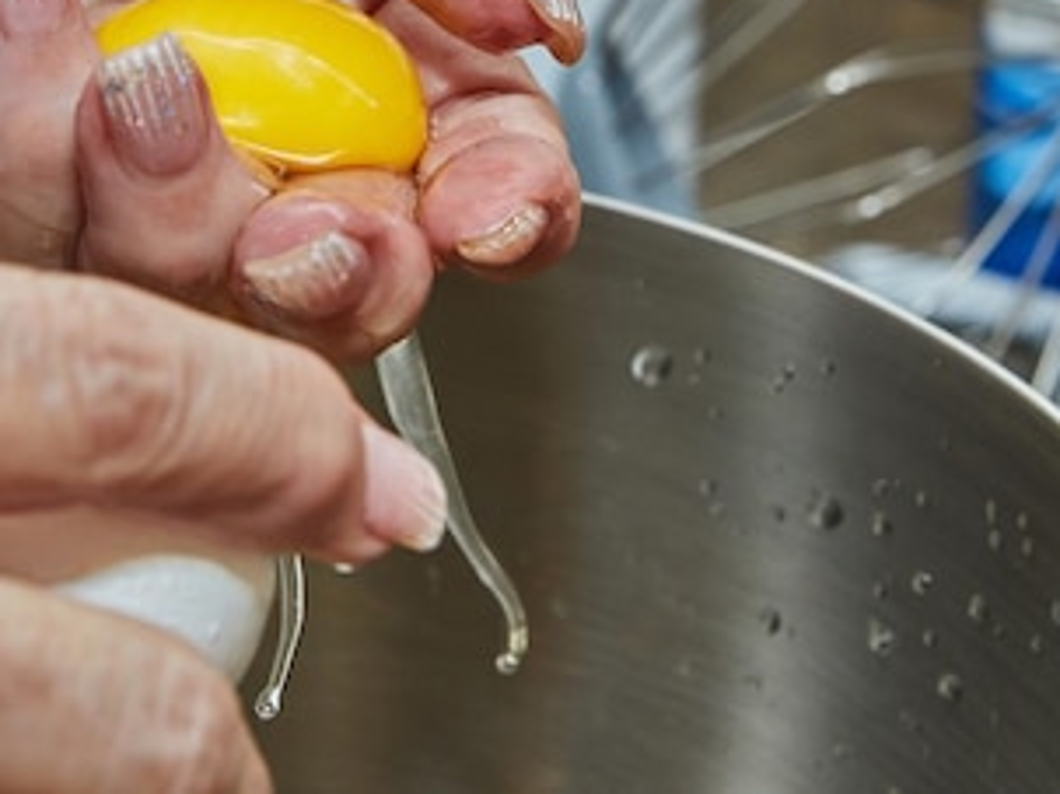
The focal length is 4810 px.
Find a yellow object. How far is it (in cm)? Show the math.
Pixel: (288, 71)
Endpoints: (131, 5), (425, 134)
Span in pixels = sqrt((425 - 131)**2 + (134 - 5)**2) = 321 px
Actual span ~ 3.4 cm
Depth = focal length * actual span / span in pixels = 4810 * 3.4 / 321 = 50.9 cm
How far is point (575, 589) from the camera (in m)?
0.524
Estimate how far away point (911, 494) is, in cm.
49.6
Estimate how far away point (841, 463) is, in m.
0.500
